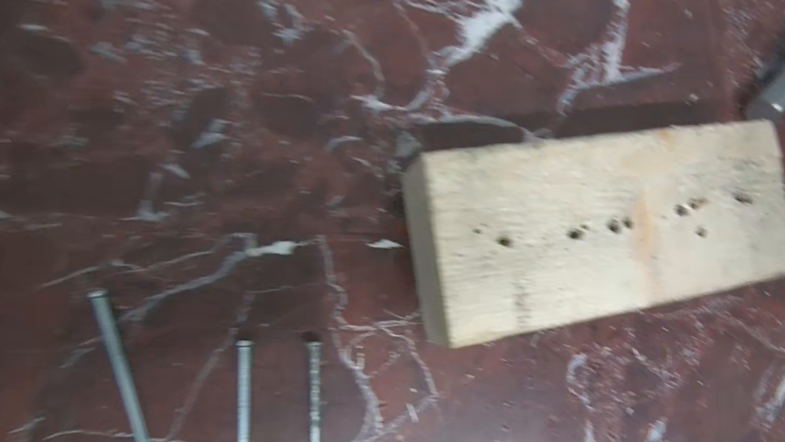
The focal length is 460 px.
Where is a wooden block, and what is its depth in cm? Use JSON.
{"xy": [601, 237], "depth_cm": 21.4}
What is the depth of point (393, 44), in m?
0.235
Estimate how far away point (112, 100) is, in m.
0.201
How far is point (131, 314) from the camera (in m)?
0.197
